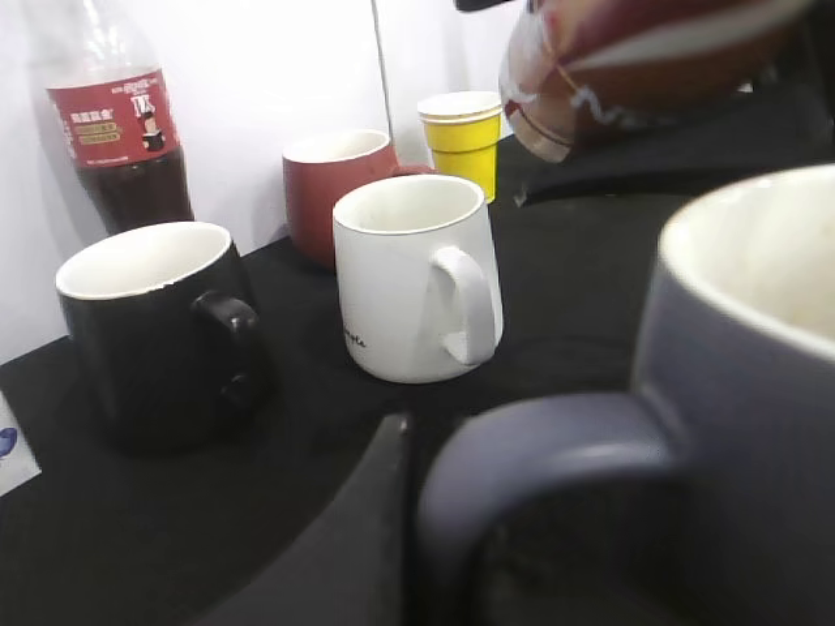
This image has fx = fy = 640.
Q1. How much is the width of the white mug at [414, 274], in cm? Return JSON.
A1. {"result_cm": 8}

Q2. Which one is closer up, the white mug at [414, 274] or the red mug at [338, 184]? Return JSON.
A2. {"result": "white mug"}

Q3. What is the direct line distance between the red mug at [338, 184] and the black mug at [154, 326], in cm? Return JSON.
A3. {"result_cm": 19}

